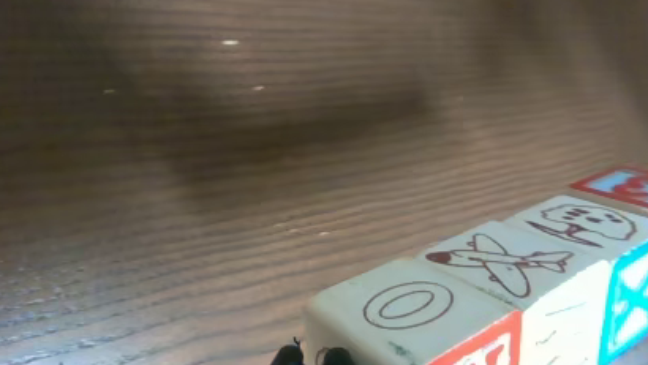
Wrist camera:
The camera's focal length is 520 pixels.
### Would the surface at (381, 144) be farther from the viewpoint than the surface at (106, 286)? Reply YES or NO.
YES

### Which one is closer to the lens, the surface at (305, 67) or the surface at (10, 63), in this image?
The surface at (10, 63)

### Is the surface at (576, 135) nearer the camera than the surface at (416, 54) is? Reply YES or NO.
NO

### So how far away from us is the surface at (569, 111) in this picture?
300 mm

